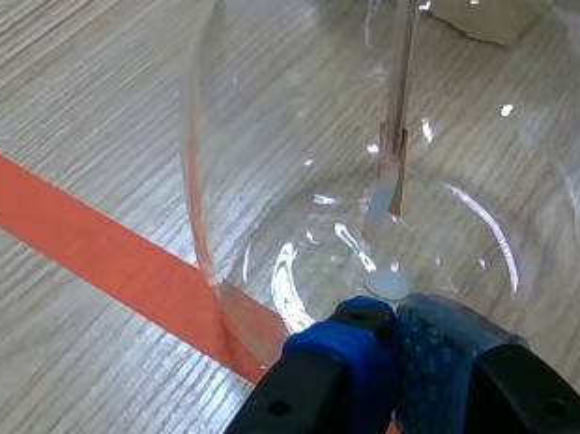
### Not the pixel distance, the real one: how far is the spot at pixel (522, 378) from the spot at pixel (453, 313)?
2.4 cm

### Not the pixel distance, the real one: how far is the spot at pixel (150, 245) from the spot at pixel (259, 433)?
13.1 cm

### Not the pixel distance, the real one: how far is the spot at pixel (137, 107) from the spot at pixel (19, 416)?
10.8 cm

